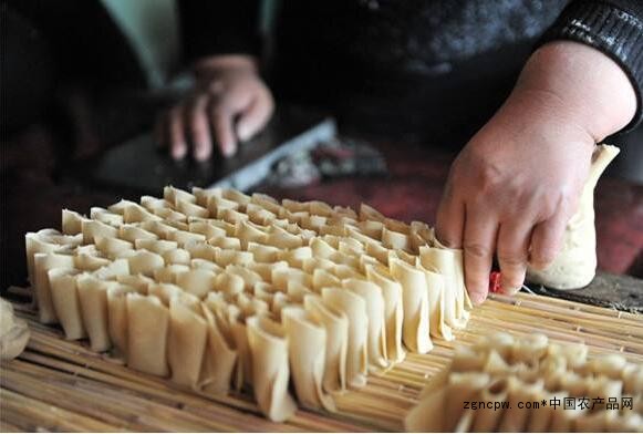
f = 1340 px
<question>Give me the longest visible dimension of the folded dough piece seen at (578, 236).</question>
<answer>roughly 9.0 cm</answer>
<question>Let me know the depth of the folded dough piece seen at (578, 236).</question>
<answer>roughly 79.1 cm</answer>
